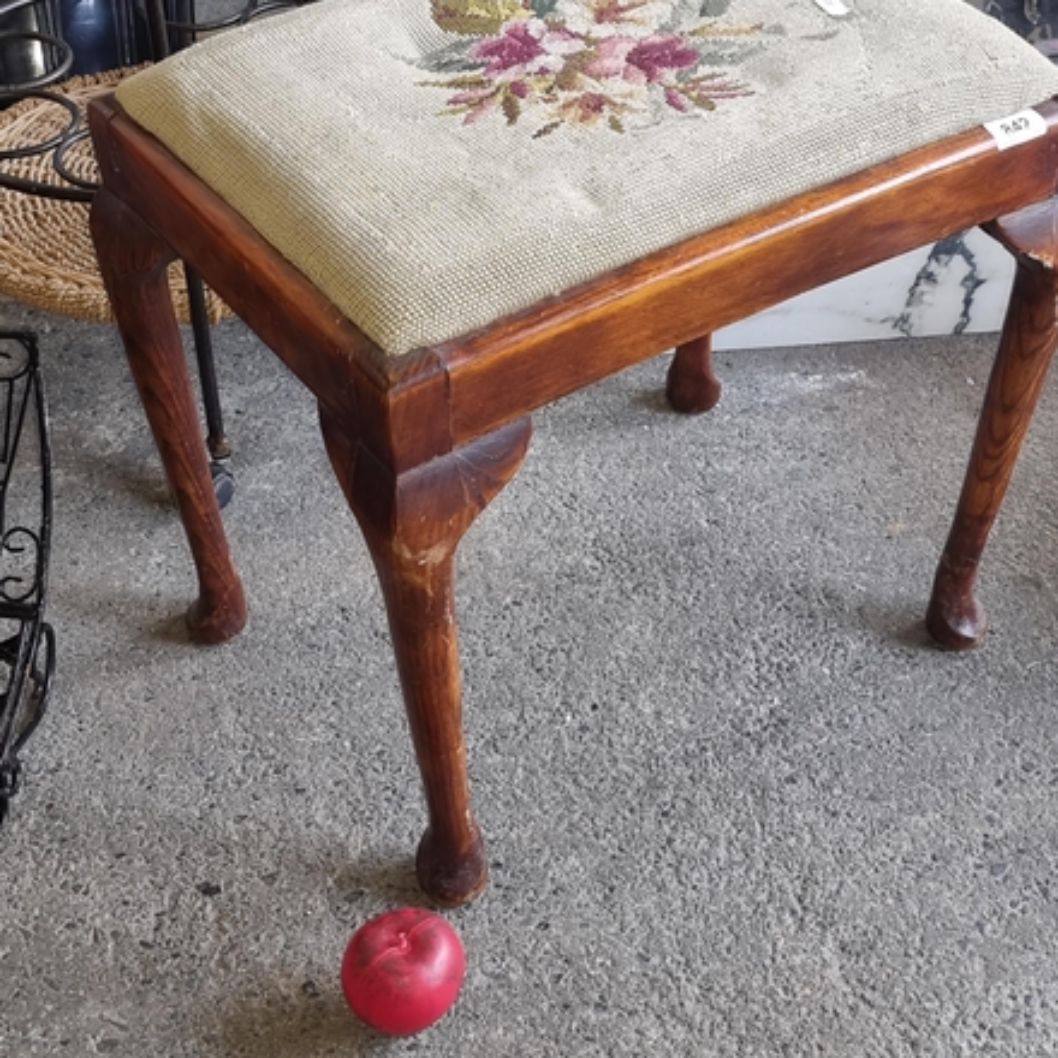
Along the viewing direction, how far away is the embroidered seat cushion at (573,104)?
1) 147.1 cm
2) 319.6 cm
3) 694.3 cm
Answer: 1
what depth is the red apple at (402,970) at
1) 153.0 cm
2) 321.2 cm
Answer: 1
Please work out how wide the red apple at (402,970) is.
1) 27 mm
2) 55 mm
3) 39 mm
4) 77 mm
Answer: 4
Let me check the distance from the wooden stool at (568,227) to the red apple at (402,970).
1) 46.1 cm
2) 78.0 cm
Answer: 1
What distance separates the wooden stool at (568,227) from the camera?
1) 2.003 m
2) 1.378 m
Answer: 2
